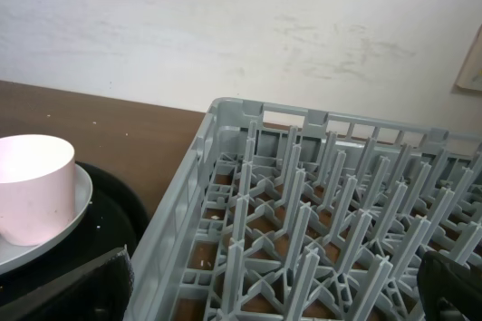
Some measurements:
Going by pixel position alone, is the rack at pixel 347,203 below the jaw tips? no
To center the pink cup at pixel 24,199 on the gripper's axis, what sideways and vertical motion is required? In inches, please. left 8.0, down 2.3
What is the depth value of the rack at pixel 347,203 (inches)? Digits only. 13.0
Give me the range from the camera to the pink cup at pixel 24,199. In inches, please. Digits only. 9.4
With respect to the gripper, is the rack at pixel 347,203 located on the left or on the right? right
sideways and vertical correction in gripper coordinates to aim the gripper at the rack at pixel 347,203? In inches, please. right 3.3, down 4.5
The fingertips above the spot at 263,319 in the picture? yes
